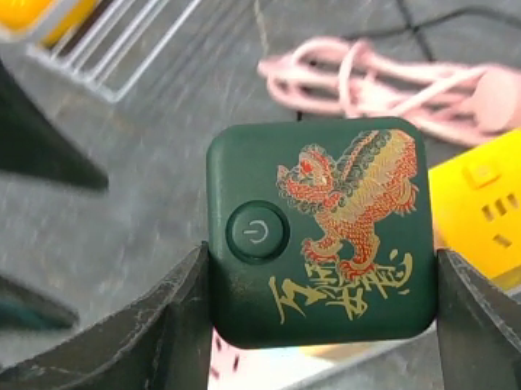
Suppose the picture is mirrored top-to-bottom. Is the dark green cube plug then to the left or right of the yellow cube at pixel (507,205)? left
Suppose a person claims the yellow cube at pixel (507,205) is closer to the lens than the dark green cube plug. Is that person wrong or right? wrong
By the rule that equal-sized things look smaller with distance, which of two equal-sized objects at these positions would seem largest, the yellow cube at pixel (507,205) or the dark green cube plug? the dark green cube plug
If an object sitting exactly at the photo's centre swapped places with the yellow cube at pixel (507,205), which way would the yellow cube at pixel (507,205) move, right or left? left
